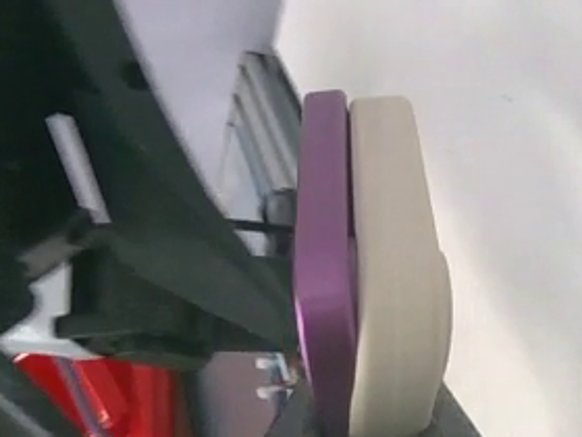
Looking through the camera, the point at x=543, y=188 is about 12.0 in away.
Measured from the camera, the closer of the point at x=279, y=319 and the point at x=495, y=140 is the point at x=279, y=319.
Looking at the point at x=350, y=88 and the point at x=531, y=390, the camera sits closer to the point at x=531, y=390.
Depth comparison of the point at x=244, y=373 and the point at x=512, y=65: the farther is the point at x=244, y=373.
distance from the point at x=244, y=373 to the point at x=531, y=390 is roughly 16.6 in
